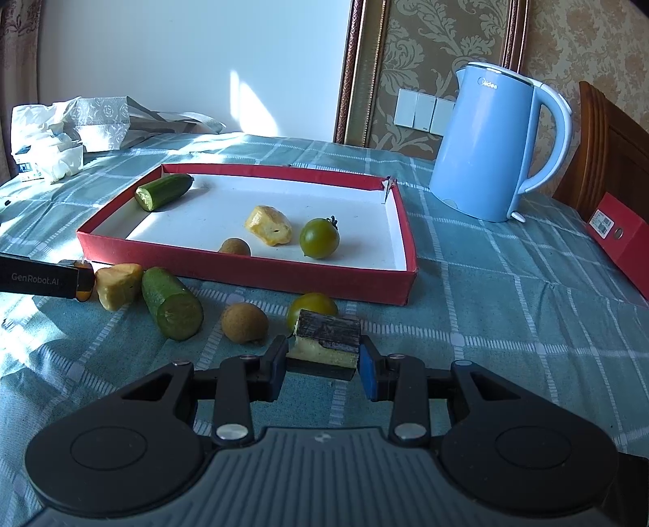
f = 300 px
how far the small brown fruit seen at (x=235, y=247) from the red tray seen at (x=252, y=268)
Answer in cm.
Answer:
3.1 cm.
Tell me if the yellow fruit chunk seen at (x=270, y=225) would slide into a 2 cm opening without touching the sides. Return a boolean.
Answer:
False
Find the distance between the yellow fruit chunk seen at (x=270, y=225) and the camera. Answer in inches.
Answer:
10.9 in.
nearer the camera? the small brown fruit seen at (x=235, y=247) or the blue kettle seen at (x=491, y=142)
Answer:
The small brown fruit.
